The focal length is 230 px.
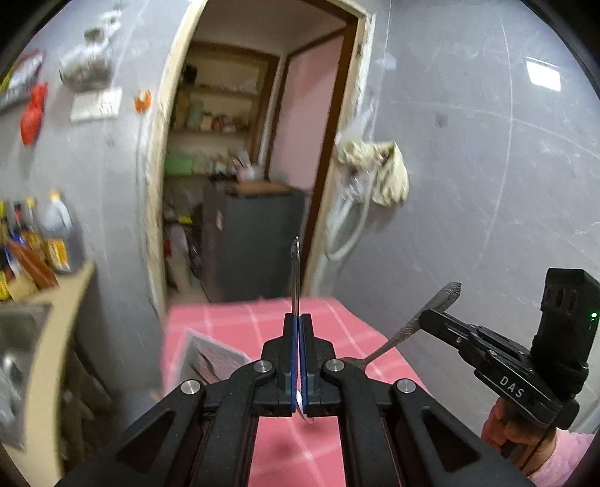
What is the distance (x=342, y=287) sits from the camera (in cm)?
113.0

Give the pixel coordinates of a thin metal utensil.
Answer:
[296, 270]

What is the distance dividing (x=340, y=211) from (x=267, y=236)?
534 mm

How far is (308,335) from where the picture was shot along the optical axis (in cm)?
9.9

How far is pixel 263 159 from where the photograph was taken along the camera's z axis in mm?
1835

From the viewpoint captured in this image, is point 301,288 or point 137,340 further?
point 301,288

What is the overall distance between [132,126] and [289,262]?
118.7 cm

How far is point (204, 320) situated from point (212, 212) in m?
0.97

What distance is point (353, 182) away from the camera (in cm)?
83.1

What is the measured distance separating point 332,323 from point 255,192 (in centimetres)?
88.1

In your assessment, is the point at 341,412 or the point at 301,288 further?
the point at 301,288

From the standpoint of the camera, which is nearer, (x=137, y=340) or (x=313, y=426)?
(x=313, y=426)

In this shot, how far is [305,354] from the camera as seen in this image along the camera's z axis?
0.09 metres

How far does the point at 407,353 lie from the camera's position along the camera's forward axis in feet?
2.65

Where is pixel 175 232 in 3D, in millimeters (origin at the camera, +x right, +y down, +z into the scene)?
(-889, -210, 1527)

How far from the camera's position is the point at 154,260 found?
27.06 inches

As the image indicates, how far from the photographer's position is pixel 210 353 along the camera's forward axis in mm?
255

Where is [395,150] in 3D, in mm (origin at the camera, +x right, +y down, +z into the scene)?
(352, -396, 704)
